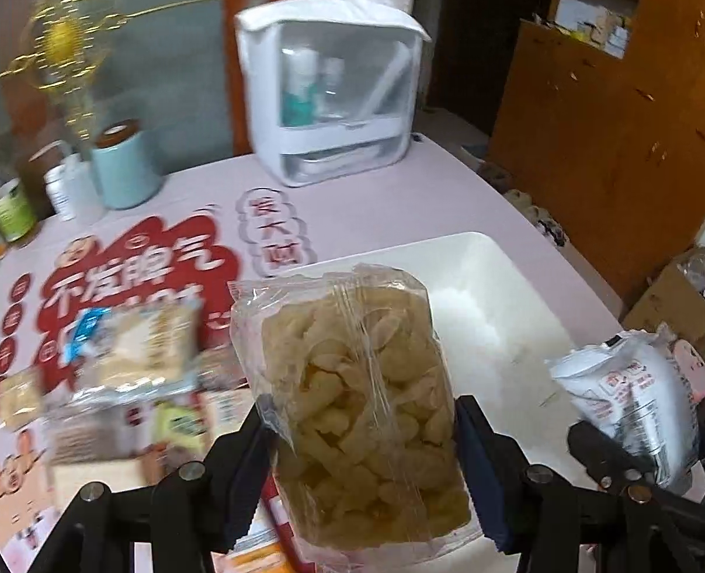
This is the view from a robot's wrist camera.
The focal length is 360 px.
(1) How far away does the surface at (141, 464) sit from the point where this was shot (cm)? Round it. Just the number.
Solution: 23
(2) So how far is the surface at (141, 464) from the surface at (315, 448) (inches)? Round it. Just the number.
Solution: 9
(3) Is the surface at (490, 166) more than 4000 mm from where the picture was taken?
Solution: No
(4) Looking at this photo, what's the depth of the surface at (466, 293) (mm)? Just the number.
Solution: 424
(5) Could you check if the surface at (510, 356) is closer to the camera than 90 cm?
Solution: Yes
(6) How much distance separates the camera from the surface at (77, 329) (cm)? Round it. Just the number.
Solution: 34
